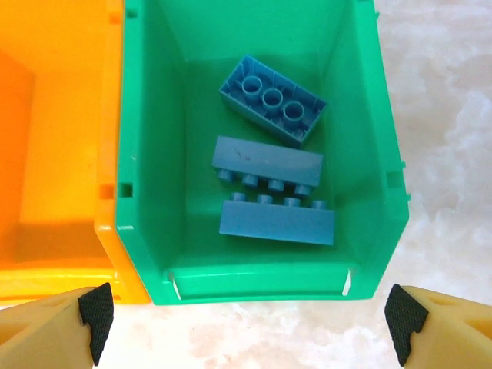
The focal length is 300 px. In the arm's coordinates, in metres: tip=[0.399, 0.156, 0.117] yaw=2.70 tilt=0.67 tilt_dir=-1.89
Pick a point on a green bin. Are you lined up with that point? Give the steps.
Green bin: at (145, 153)
Going straight down, the gripper lands at: (259, 282)
Offset right in the picture ≈ -0.050 m
Offset up in the picture ≈ 0.061 m
Picture right, in the arm's axes = (cos(yaw), sin(yaw)) = (cos(2.70), sin(2.70)) = (-0.904, 0.427)
Picture up, in the arm's axes = (-sin(yaw), cos(yaw)) = (-0.427, -0.904)
Move = offset right * picture right + offset up * picture up = -0.050 * (-0.904, 0.427) + 0.061 * (-0.427, -0.904) = (0.019, -0.076) m
New position = tip + move = (0.399, 0.156) + (0.019, -0.076) = (0.418, 0.080) m
Length of the move = sqrt(0.019^2 + (-0.076)^2) = 0.078 m
Lined up (within 0.02 m)? 0.078 >= 0.02, so no
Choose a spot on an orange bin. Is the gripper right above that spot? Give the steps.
Orange bin: at (61, 153)
Going straight down, the gripper lands at: (259, 282)
Offset right in the picture ≈ -0.147 m
Offset up in the picture ≈ 0.088 m
Picture right, in the arm's axes = (cos(yaw), sin(yaw)) = (cos(2.70), sin(2.70)) = (-0.904, 0.427)
Picture up, in the arm's axes = (-sin(yaw), cos(yaw)) = (-0.427, -0.904)
Move = offset right * picture right + offset up * picture up = -0.147 * (-0.904, 0.427) + 0.088 * (-0.427, -0.904) = (0.095, -0.142) m
New position = tip + move = (0.399, 0.156) + (0.095, -0.142) = (0.494, 0.014) m
Length of the move = sqrt(0.095^2 + (-0.142)^2) = 0.171 m
Lined up (within 0.02 m)? 0.171 >= 0.02, so no
